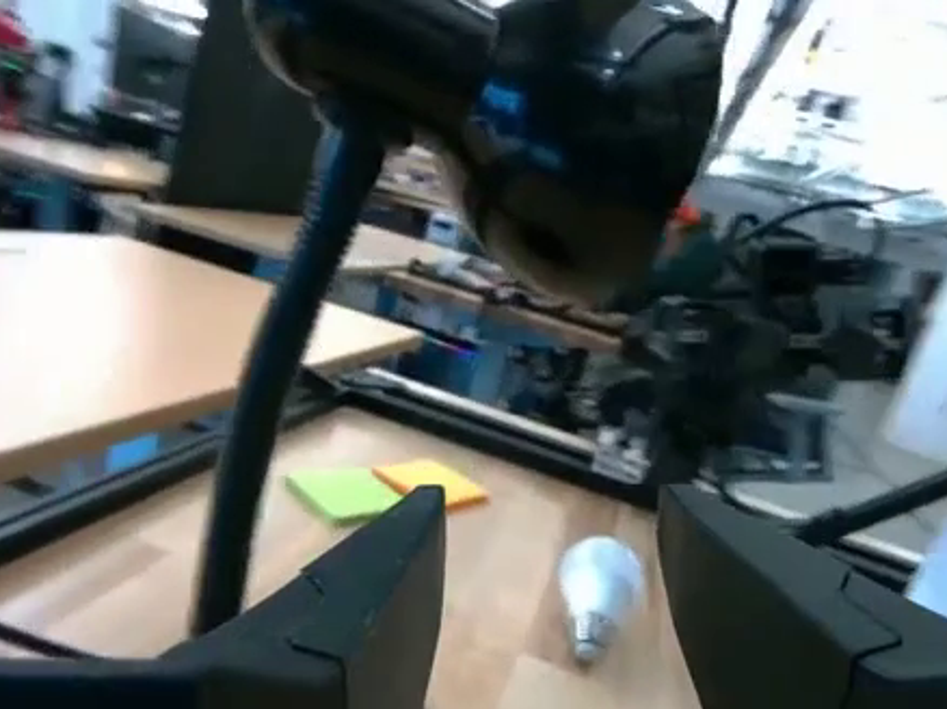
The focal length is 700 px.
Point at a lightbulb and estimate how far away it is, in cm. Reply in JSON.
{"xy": [602, 565], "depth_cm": 46.3}
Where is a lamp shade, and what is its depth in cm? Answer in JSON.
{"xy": [552, 94], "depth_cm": 23.5}
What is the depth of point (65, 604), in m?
0.358
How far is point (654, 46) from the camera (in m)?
0.234
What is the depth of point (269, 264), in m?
2.228
